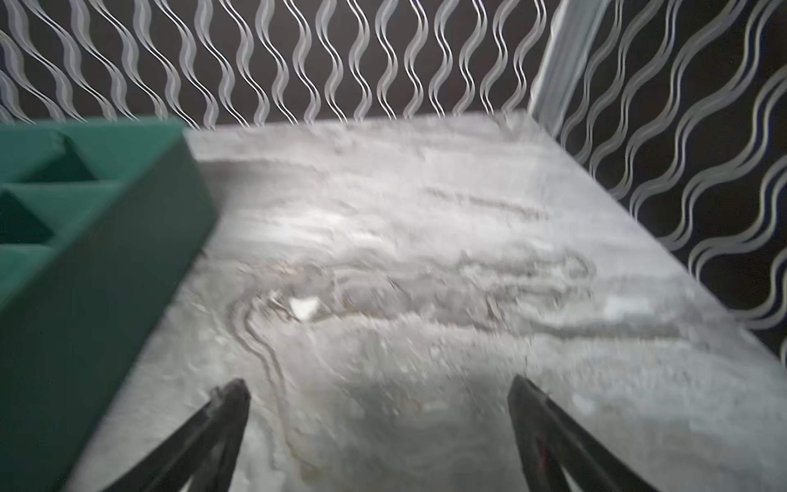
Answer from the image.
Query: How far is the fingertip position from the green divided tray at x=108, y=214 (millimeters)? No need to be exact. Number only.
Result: 177
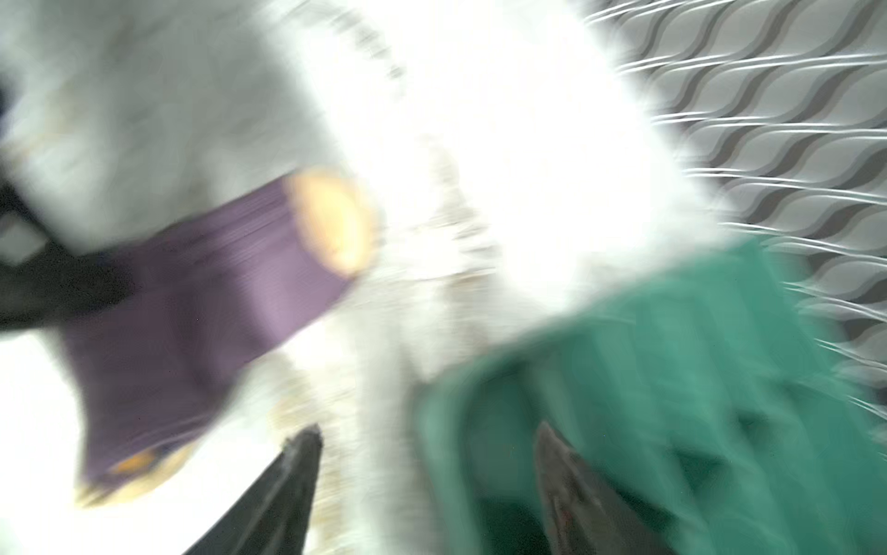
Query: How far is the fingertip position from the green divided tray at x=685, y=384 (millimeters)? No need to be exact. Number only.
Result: 196
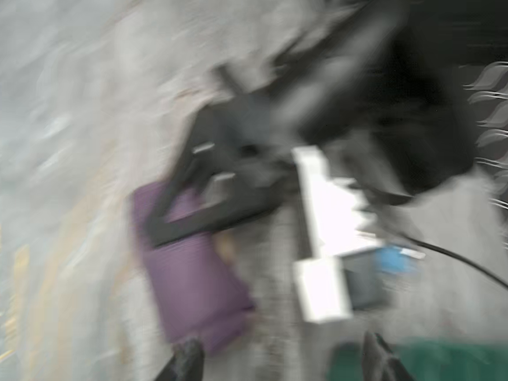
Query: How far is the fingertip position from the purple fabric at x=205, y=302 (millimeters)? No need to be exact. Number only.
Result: 96
